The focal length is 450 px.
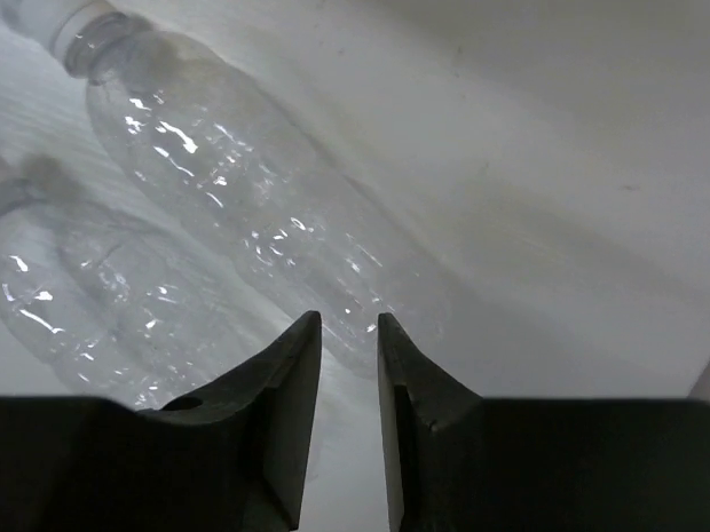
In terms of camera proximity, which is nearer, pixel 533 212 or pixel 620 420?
pixel 620 420

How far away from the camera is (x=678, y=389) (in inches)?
11.29

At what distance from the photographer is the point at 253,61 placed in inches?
8.39

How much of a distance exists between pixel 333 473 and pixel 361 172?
0.18m

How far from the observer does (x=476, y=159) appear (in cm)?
23.5

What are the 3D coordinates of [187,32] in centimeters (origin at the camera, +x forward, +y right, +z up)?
(20.7, -7.8, 10.8)

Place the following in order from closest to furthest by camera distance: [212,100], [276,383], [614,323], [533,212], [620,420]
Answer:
[620,420]
[276,383]
[212,100]
[533,212]
[614,323]

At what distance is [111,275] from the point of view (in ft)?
0.77

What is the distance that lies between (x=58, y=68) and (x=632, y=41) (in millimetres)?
281

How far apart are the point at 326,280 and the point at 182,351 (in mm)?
89

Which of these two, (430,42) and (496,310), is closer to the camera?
(430,42)

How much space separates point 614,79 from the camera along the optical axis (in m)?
0.23

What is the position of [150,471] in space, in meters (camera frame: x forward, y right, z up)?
(0.043, -0.020, -0.020)

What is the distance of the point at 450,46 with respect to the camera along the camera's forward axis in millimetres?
219

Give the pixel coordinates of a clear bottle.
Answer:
(241,199)

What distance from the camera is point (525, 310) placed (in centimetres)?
26.1

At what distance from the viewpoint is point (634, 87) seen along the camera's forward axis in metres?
0.23

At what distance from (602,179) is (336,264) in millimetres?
155
